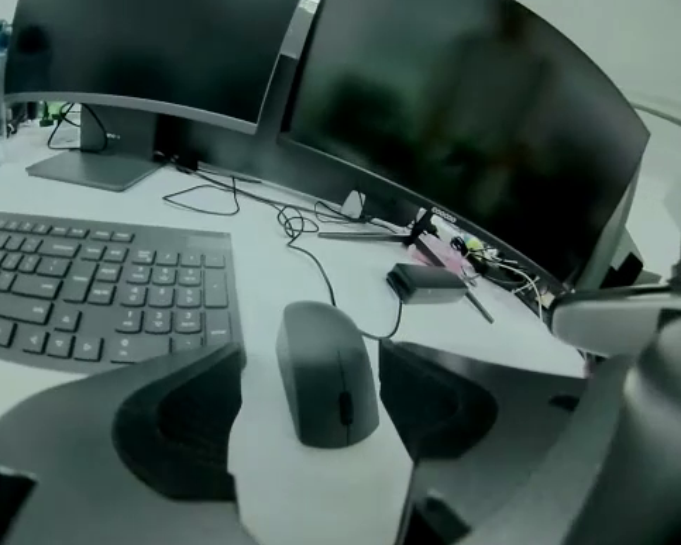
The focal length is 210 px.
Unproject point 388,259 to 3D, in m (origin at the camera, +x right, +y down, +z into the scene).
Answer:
(0.080, -0.020, 0.356)

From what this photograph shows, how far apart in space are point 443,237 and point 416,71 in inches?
18.41

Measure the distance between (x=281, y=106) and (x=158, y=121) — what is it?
224mm

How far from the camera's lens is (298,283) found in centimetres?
22.1

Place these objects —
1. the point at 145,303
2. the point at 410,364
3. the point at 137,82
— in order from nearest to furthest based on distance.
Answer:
the point at 410,364, the point at 145,303, the point at 137,82

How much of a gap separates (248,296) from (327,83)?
31.8 centimetres

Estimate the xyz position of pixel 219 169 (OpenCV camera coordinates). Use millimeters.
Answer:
(-241, -204, 352)

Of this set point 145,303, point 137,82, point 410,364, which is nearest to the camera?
point 410,364

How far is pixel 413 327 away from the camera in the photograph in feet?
0.808

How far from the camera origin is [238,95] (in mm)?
209

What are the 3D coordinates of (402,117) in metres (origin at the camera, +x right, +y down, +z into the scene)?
(0.097, -0.220, 0.259)

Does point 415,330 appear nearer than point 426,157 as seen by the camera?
Yes

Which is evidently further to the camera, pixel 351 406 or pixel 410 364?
pixel 351 406

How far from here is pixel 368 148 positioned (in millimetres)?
295

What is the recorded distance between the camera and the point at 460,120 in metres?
0.242

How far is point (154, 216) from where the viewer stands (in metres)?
0.189

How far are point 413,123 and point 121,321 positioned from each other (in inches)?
15.19

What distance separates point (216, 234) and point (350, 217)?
0.981 feet

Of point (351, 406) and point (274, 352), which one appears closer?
point (351, 406)

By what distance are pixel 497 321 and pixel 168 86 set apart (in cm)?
64.1

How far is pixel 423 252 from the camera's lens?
0.419 m

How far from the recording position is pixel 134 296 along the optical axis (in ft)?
0.337

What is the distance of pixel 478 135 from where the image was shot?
24.8 centimetres
